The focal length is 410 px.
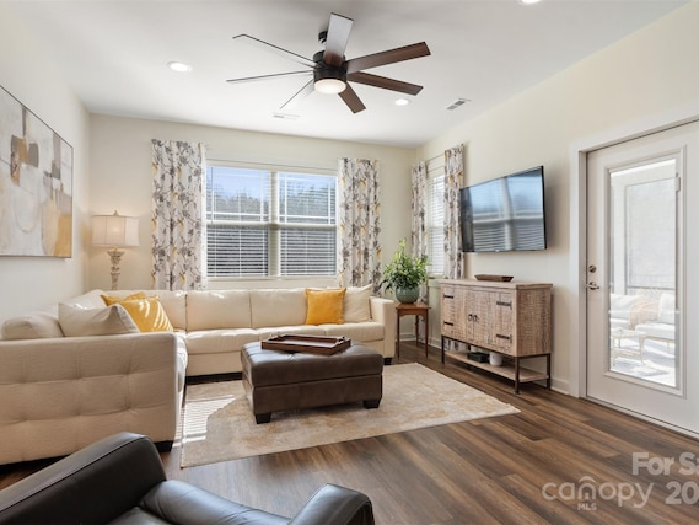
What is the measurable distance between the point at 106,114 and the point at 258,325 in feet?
9.66

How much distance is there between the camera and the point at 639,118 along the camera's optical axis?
9.45 ft

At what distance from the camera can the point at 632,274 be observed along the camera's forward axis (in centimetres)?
303

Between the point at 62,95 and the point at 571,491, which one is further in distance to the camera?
the point at 62,95

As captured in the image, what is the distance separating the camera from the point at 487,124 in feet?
14.9

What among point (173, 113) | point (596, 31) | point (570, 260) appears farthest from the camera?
point (173, 113)

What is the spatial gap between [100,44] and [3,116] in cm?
102

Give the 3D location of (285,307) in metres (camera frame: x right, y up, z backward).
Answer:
(-0.73, -0.52, -4.74)

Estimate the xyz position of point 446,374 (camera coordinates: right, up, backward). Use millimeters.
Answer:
(988, -1134, -4118)

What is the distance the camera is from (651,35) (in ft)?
9.14

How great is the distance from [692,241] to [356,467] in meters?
2.55

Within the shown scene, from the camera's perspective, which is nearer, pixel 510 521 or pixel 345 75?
pixel 510 521

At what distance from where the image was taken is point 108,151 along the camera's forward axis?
15.7 ft

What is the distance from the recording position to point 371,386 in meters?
3.11

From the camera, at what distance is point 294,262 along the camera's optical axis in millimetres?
5586

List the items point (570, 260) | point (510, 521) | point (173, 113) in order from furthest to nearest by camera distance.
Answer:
point (173, 113) > point (570, 260) > point (510, 521)

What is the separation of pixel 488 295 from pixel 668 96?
2.01 metres

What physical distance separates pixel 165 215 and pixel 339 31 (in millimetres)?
3296

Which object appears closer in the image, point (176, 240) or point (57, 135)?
point (57, 135)

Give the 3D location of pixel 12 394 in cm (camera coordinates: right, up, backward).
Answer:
(-177, -69, -224)

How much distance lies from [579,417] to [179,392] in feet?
9.34

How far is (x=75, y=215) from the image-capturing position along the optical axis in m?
4.13

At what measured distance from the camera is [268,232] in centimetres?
548
